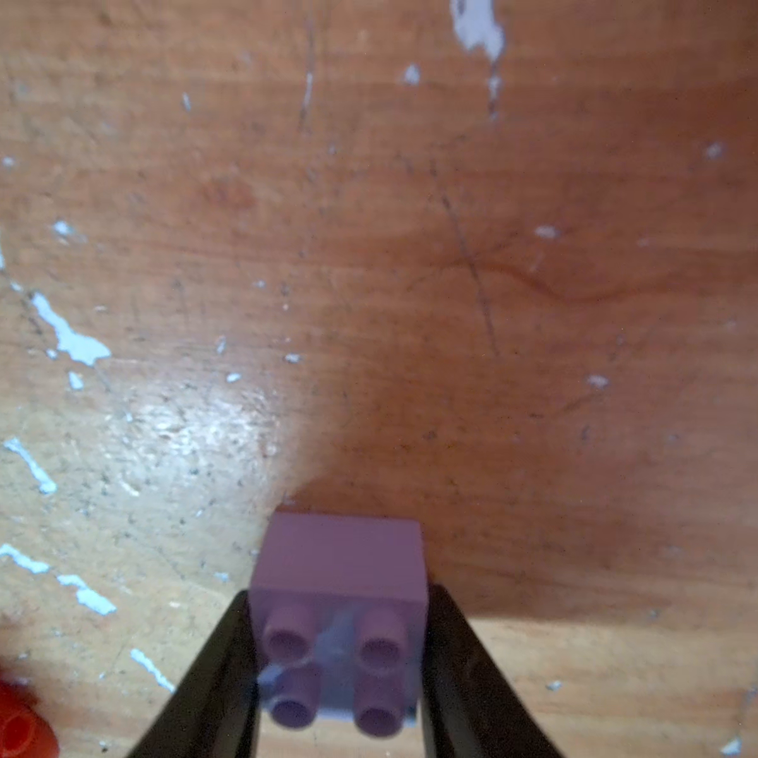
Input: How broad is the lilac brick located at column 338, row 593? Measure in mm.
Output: About 32 mm.
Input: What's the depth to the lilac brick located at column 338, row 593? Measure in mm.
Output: About 77 mm.
